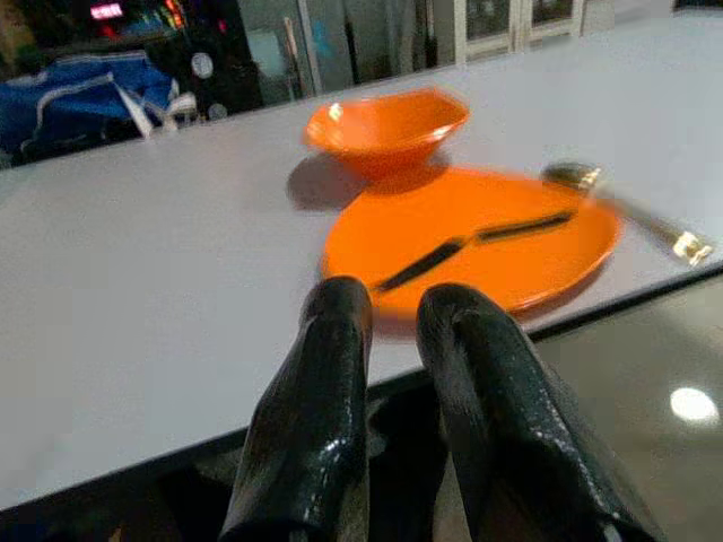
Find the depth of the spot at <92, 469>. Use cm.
24.4 cm
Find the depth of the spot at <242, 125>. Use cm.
82.5 cm
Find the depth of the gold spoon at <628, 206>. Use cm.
38.1 cm
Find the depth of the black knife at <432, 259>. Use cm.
34.8 cm
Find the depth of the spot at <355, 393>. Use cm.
6.4 cm
